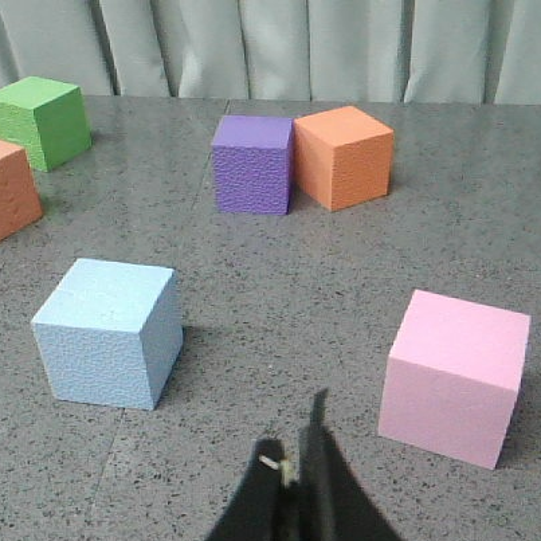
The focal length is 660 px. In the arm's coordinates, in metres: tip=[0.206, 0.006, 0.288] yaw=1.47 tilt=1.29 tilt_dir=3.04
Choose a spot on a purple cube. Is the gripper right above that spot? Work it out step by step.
Purple cube: at (251, 146)
Where the gripper would land: below the picture
Gap right in the picture ≈ -0.032 m
Gap up in the picture ≈ 0.411 m
Picture right, in the arm's axes = (cos(yaw), sin(yaw)) = (cos(1.47), sin(1.47)) = (0.101, 0.995)
Picture up, in the arm's axes = (-sin(yaw), cos(yaw)) = (-0.995, 0.101)
Move = gap right * picture right + gap up * picture up = -0.032 * (0.101, 0.995) + 0.411 * (-0.995, 0.101) = (-0.412, 0.010) m
New position = tip + move = (0.206, 0.006) + (-0.412, 0.010) = (-0.206, 0.016) m
Distance to move = sqrt((-0.412)^2 + 0.010^2) = 0.412 m
Lined up (within 0.02 m)? 0.412 >= 0.02, so no
